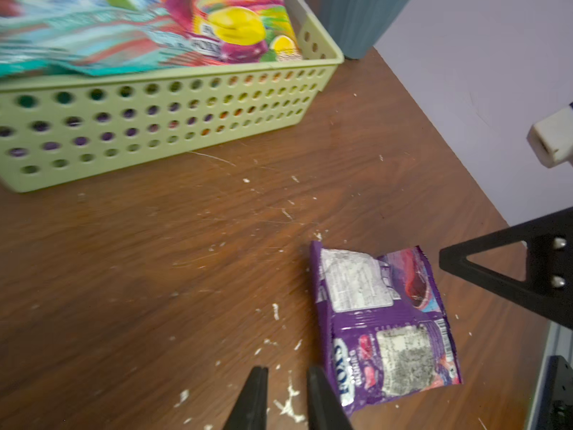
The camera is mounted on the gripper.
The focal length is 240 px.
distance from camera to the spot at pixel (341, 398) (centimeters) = 18
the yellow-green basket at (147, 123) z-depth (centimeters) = 17
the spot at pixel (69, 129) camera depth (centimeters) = 14
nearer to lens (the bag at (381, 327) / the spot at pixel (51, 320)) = spot at pixel (51, 320)
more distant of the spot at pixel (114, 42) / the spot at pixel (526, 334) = spot at pixel (526, 334)
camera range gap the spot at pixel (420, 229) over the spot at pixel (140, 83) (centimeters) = 18
